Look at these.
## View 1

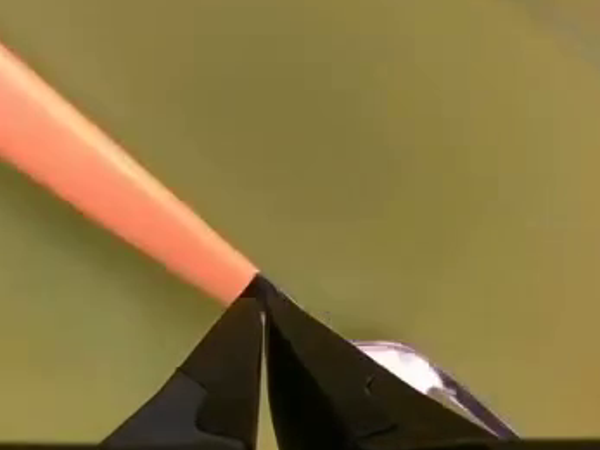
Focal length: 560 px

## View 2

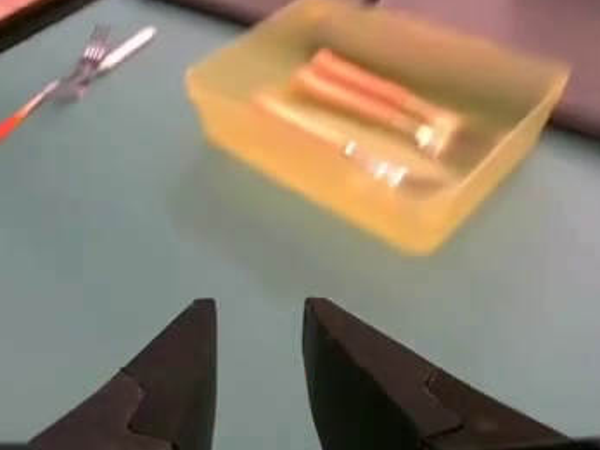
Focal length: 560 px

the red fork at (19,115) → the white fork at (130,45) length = 6.1 inches.
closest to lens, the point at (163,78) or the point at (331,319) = The point at (331,319).
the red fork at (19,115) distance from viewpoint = 21.8 inches.
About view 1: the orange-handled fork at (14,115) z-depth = 4.3 inches.
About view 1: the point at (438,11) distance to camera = 4.8 inches.
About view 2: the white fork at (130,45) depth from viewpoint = 25.0 inches.
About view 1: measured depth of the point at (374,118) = 4.9 inches.
